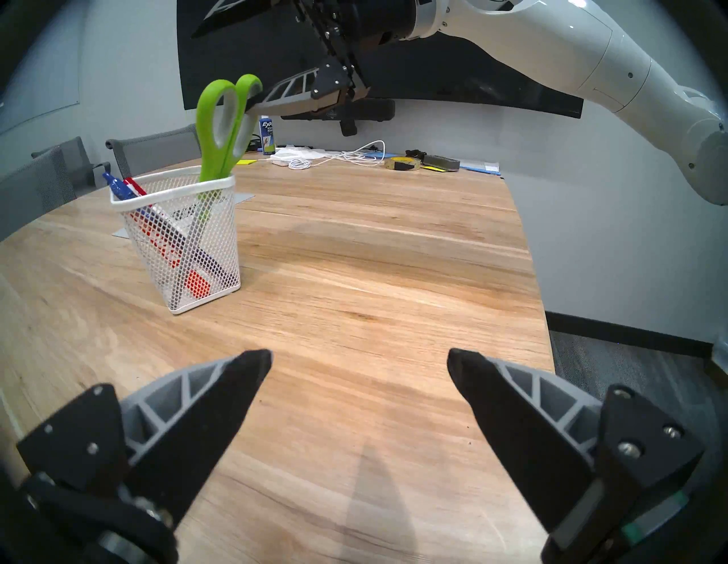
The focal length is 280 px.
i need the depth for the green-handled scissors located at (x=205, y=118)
roughly 18.3 cm
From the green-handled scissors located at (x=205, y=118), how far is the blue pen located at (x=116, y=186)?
roughly 9.0 cm
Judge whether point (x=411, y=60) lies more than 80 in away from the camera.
no
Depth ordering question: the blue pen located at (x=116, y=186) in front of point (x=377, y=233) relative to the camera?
yes
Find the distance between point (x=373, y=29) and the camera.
roughly 20.2 cm
